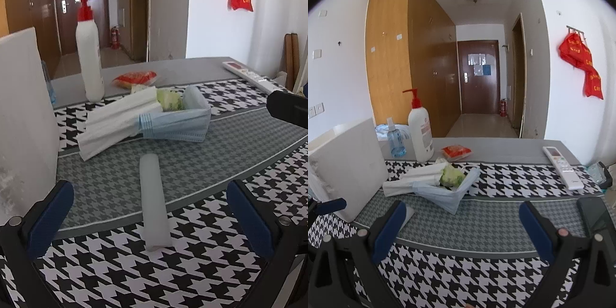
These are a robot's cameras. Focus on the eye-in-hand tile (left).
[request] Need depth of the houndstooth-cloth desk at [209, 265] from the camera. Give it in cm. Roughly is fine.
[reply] 12cm
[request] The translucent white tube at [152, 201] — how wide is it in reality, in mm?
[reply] 23mm
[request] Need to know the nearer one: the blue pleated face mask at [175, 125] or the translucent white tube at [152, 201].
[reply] the translucent white tube
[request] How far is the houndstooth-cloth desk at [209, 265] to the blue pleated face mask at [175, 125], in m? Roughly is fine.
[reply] 0.16m
